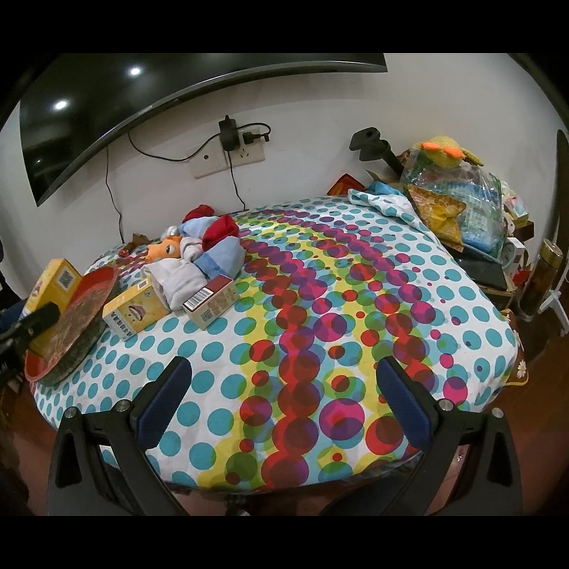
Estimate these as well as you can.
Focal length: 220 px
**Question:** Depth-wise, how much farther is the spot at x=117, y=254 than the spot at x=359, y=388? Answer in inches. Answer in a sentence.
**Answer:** The gap is 12.0 inches.

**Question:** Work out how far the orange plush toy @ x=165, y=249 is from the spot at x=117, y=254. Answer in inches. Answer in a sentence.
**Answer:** It's about 10.9 inches.

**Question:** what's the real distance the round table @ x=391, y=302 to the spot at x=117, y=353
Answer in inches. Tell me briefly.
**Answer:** Roughly 13.7 inches in a straight line.

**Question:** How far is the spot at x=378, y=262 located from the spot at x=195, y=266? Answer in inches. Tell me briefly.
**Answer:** About 9.5 inches.

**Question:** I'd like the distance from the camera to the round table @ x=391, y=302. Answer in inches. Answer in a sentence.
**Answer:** That's 8.4 inches.

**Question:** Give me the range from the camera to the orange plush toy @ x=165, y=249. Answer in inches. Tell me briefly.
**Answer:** Estimated at 13.2 inches.

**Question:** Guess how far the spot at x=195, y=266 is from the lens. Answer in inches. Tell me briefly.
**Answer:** 10.6 inches or so.

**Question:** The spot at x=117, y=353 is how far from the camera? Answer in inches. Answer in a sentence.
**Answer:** It's about 8.9 inches away.

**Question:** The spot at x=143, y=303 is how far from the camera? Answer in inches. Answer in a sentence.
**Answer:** It's 9.4 inches away.

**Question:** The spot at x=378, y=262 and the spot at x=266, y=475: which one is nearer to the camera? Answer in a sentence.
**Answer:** It's the spot at x=266, y=475.

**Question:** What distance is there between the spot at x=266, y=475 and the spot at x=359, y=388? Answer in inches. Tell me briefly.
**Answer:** ~3.8 inches

